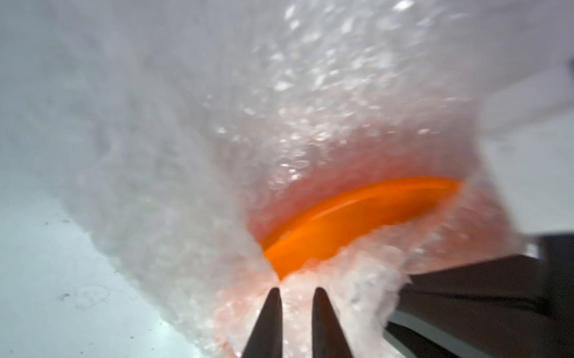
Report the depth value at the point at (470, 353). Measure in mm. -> Roughly 90 millimeters.
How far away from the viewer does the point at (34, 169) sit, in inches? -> Approximately 3.3 inches.
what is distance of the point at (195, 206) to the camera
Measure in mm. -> The point at (195, 206) sits about 103 millimeters away.
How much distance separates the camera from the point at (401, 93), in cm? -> Around 8.7 centimeters.
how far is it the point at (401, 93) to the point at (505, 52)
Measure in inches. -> About 1.6 inches, straight-line.
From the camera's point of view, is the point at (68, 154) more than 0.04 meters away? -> Yes
